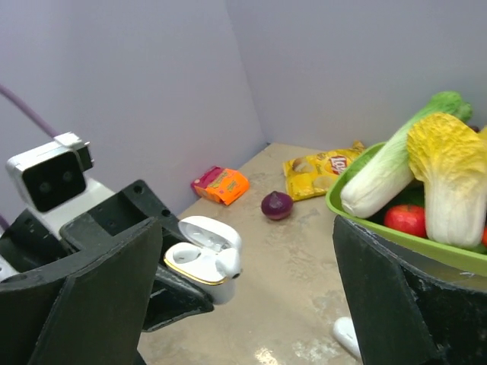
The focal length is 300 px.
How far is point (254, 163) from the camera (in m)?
0.975
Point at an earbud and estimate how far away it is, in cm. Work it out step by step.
Position in the image: (227, 261)
Endpoints: (228, 249), (228, 277)
Span in pixels = 277 − 249 = 28 px
True span ≈ 1.7 cm
Distance = focal length × true span / span in pixels = 300 × 1.7 / 28 = 18.2 cm
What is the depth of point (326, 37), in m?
0.698
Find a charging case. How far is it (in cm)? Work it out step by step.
Position in the image: (207, 233)
Endpoints: (195, 284), (221, 222)
Span in pixels = √((221 − 195)² + (284 − 222)²) = 67 px
True span ≈ 4.1 cm
Distance = focal length × true span / span in pixels = 300 × 4.1 / 67 = 18.4 cm
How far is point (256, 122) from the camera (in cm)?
104.6
